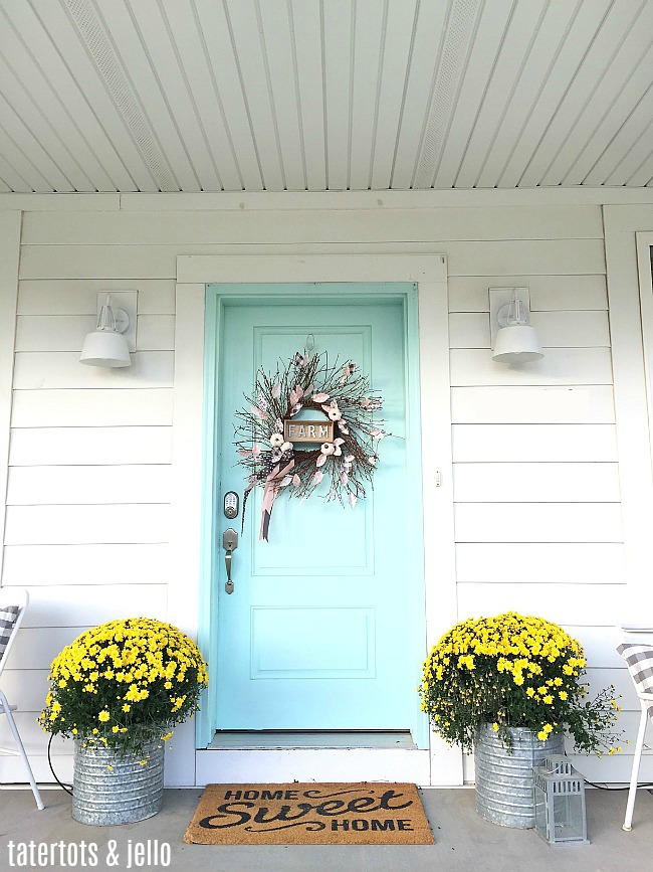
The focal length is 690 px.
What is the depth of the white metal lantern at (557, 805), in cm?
234.8
